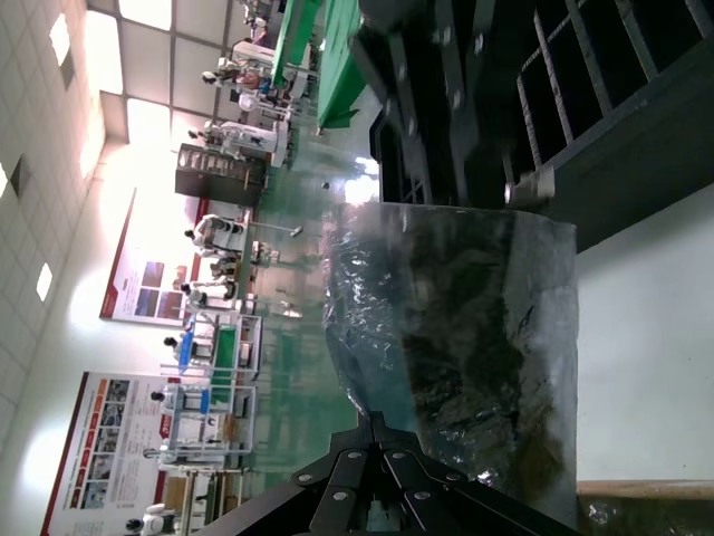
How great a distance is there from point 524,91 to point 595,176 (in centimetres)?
14.2

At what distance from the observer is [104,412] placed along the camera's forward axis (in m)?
6.406

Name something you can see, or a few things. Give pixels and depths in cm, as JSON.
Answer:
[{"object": "bag", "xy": [469, 334], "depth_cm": 19.9}]

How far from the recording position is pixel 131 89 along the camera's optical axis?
7.406m

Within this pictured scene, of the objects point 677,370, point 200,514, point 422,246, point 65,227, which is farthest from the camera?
point 65,227

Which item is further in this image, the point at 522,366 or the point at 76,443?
the point at 76,443

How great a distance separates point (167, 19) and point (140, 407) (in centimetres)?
585.6

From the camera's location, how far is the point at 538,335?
20.6 centimetres

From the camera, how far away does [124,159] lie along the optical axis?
793.9cm

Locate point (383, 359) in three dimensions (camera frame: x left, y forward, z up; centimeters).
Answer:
(-1.3, 19.9, -4.2)

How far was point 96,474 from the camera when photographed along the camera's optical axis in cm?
613.7

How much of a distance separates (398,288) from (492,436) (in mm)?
75

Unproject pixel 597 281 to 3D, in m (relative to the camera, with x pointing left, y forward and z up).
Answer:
(-0.258, 0.460, -0.017)

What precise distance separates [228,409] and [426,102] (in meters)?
6.353

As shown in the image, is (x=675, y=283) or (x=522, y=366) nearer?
(x=522, y=366)

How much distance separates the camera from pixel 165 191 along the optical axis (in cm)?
800.0

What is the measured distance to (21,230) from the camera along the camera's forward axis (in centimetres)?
555.4

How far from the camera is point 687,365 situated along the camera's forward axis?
0.355m
